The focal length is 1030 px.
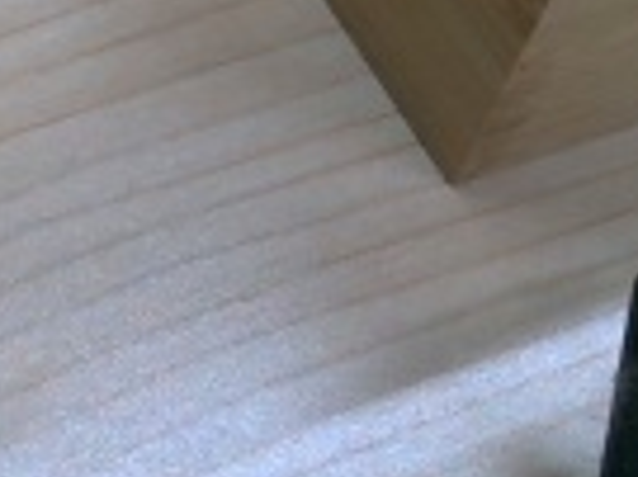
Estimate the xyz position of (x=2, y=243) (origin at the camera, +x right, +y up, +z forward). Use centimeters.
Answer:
(-3.6, 0.0, 11.3)

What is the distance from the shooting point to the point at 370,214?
0.407 ft

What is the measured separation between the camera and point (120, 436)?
104 millimetres

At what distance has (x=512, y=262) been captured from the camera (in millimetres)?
124

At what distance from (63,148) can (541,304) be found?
5.8 centimetres

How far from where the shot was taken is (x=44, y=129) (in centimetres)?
12.2

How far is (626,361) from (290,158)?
0.159 feet

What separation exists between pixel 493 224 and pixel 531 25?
1.02 inches

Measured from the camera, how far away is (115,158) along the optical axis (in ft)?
0.401

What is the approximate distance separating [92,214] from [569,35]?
0.054 meters

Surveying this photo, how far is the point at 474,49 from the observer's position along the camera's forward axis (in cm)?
11.7

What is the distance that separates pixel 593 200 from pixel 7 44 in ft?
0.243

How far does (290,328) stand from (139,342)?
1.7 cm

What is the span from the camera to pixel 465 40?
11.7cm

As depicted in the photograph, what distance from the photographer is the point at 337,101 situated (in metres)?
0.132

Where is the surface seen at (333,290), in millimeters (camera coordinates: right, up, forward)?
(1, -6, 118)

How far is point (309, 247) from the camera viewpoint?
120mm

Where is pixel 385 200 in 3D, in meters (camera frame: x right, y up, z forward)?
(0.007, 0.004, 0.125)
